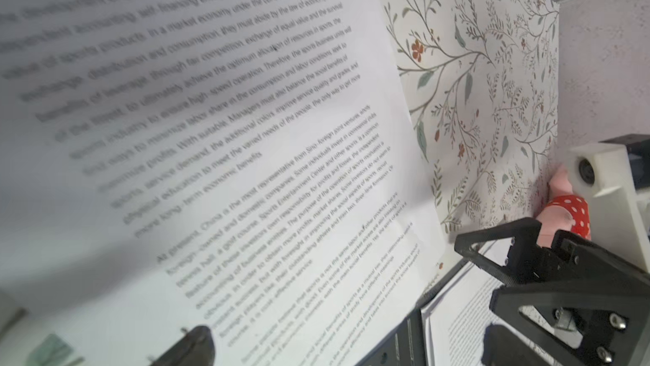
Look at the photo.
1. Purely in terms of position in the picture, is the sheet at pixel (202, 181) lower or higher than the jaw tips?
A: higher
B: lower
A
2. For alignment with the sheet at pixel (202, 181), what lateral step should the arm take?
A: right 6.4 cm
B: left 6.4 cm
B
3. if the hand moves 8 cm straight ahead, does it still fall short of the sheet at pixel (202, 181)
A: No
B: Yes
A
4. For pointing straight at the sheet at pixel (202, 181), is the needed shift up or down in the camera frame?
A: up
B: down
A
